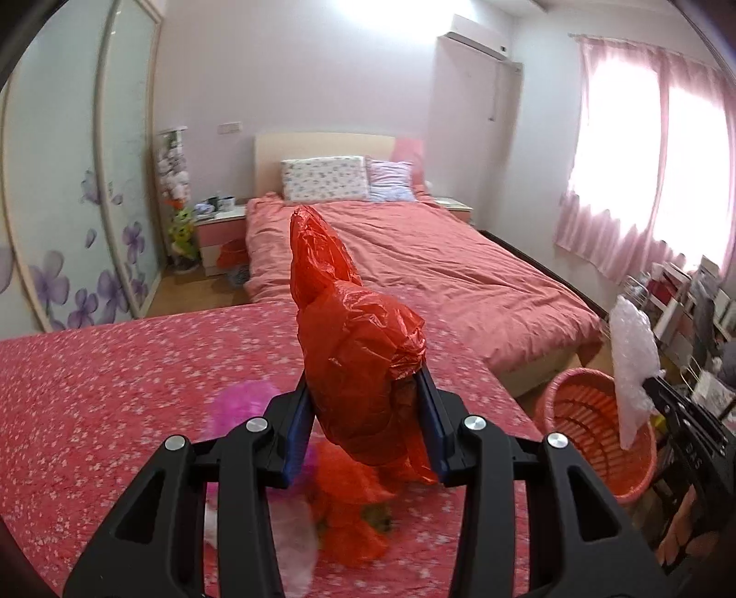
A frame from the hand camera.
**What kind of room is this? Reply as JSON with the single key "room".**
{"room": "bedroom"}

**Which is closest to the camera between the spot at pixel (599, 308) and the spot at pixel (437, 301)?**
spot at pixel (437, 301)

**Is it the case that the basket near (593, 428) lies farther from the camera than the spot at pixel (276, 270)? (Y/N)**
N

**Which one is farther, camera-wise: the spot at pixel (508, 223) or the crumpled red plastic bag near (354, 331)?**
spot at pixel (508, 223)

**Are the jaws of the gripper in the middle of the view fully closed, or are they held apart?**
The jaws are held apart, with something gripped between them.

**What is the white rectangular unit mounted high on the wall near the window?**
It is an air conditioner.

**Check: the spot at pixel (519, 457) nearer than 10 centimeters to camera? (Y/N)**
Y

